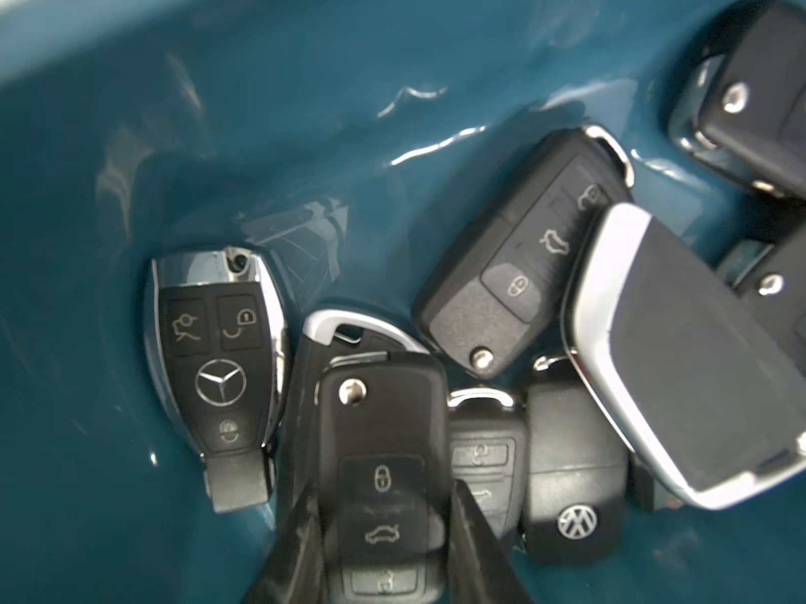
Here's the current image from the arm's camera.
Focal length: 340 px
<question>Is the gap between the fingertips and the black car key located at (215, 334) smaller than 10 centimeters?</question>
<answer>yes</answer>
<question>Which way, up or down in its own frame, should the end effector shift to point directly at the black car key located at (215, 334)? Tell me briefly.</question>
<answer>Move up.</answer>
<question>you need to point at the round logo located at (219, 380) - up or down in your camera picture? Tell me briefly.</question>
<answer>In the picture, up.</answer>
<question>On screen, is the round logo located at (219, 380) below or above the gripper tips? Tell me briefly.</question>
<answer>The round logo located at (219, 380) appears above the gripper tips in the image.</answer>
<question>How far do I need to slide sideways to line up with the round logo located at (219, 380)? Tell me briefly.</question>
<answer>That's 4.1 centimeters to the left.</answer>
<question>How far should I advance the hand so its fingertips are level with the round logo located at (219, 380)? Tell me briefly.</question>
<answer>0.7 centimeters from the fingertips.</answer>
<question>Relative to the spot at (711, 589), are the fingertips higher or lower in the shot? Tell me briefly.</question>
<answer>The fingertips are higher in the shot.</answer>
